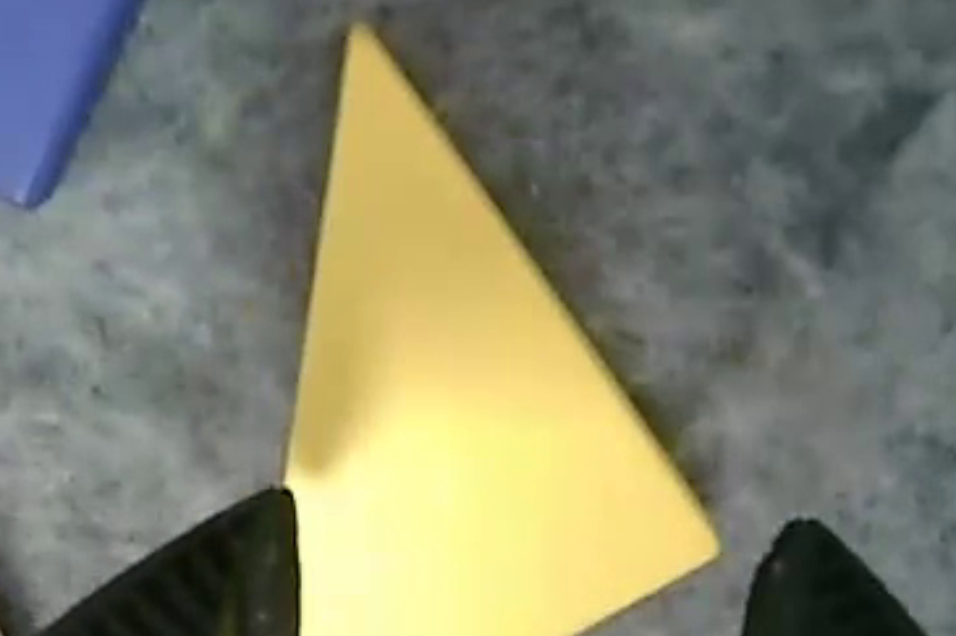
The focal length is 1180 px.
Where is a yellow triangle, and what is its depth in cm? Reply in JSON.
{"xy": [443, 475], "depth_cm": 13.6}
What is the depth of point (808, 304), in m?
0.129
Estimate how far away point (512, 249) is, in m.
0.126
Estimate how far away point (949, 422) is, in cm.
13.2
